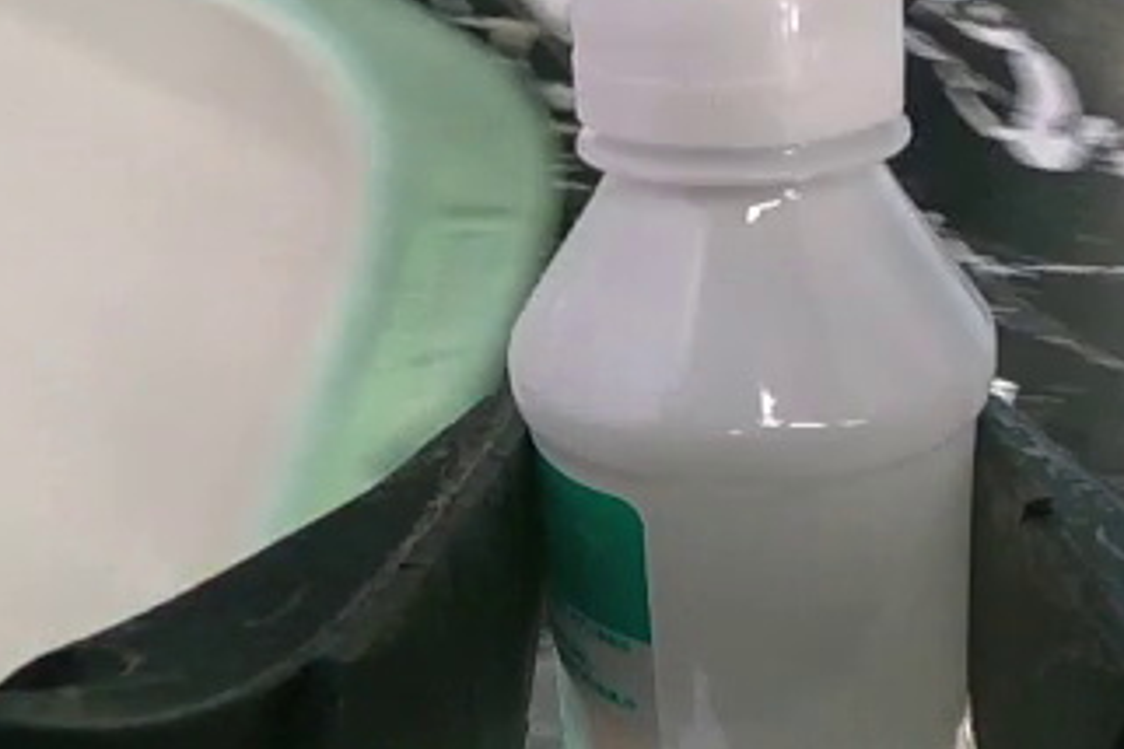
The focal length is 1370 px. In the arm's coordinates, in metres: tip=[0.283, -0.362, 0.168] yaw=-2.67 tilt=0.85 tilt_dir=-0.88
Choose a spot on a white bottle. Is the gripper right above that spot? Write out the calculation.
White bottle: at (751, 341)
Spot straight below the gripper: (750, 417)
Gap right in the picture ≈ 0.009 m
Gap up in the picture ≈ 0.012 m
Picture right, in the arm's axes = (cos(yaw), sin(yaw)) = (cos(-2.67), sin(-2.67)) = (-0.891, -0.454)
Picture up, in the arm's axes = (-sin(yaw), cos(yaw)) = (0.454, -0.891)
Move = gap right × picture right + gap up × picture up = 0.009 × (-0.891, -0.454) + 0.012 × (0.454, -0.891) = (-0.003, -0.015) m
New position = tip + move = (0.283, -0.362) + (-0.003, -0.015) = (0.280, -0.377) m
Length of the move = √((-0.003)² + (-0.015)²) = 0.015 m
Lined up (within 0.02 m)? 0.015 < 0.02, so yes
